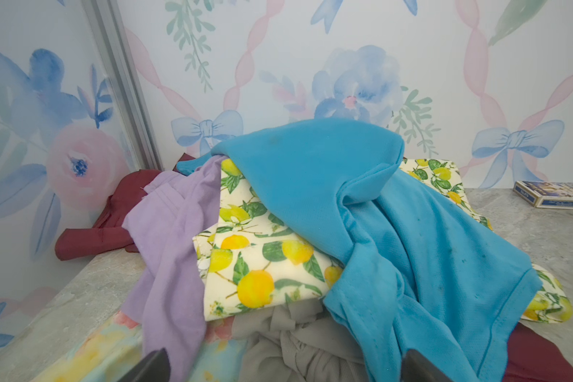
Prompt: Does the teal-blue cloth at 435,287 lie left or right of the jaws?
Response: To center on the teal-blue cloth at 435,287, the arm must translate right.

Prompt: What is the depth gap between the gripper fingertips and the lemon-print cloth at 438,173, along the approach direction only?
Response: The gripper's remaining advance to be level with the lemon-print cloth at 438,173 is 11.7 inches.

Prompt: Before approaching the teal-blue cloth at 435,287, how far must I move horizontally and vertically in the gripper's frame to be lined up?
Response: Aligning the claw with the teal-blue cloth at 435,287 in the tool frame takes 5.4 inches to the right and 2.2 inches down.

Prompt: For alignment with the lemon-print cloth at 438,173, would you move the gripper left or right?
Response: To line up with the lemon-print cloth at 438,173, the gripper must shift right.

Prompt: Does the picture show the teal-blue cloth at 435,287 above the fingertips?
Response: Yes.

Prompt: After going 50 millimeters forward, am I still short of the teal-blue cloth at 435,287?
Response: yes

